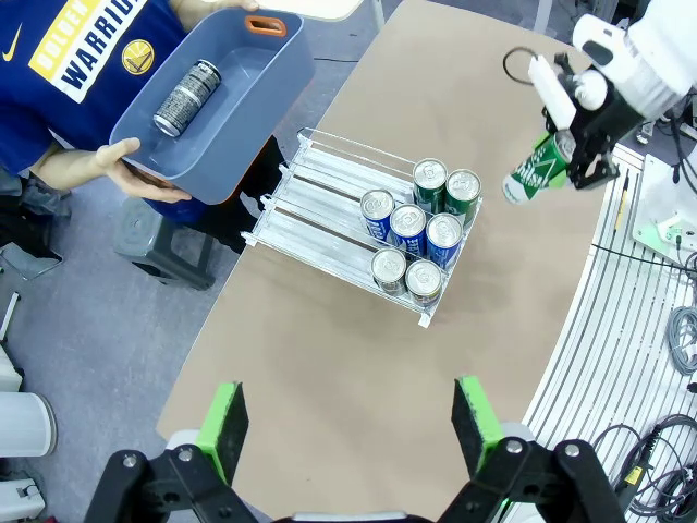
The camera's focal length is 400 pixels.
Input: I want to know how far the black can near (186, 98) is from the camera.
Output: 53 centimeters or so.
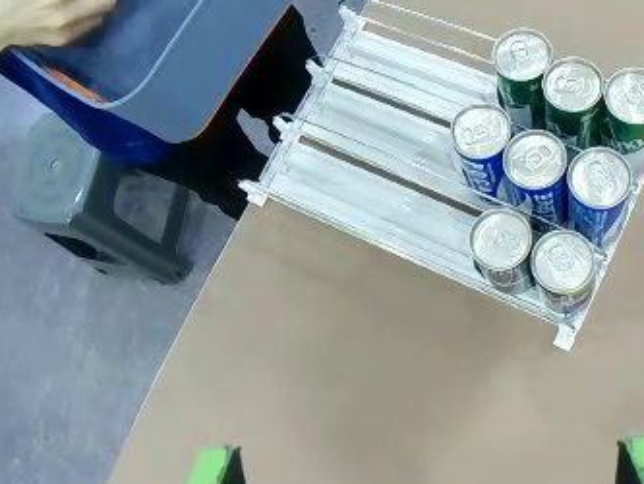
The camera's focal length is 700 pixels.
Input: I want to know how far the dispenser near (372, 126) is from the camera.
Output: 74 centimeters or so.
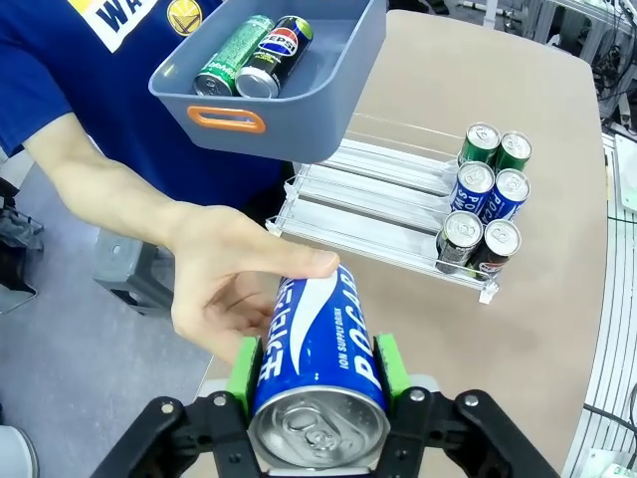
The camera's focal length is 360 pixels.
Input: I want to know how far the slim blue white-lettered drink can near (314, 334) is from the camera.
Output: 13 centimeters or so.
